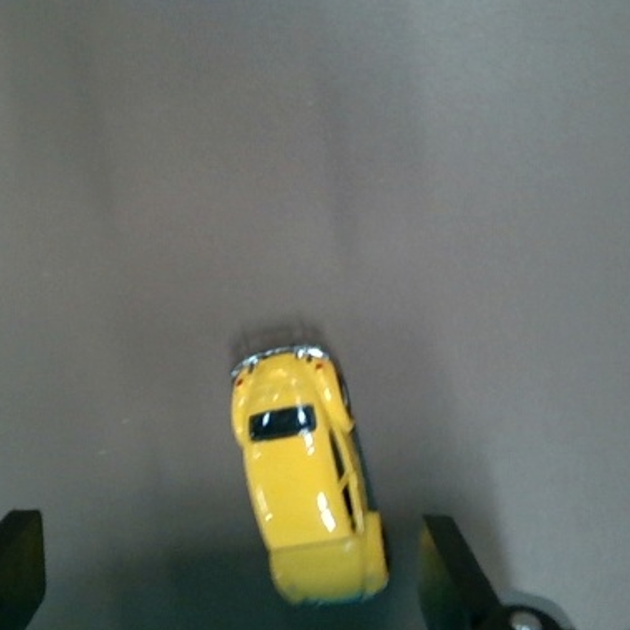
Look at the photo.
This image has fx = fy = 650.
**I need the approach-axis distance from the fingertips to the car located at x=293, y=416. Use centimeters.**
That'd be 7.7 cm.

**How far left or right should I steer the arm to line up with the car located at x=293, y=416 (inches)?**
Maybe 0.6 in right.

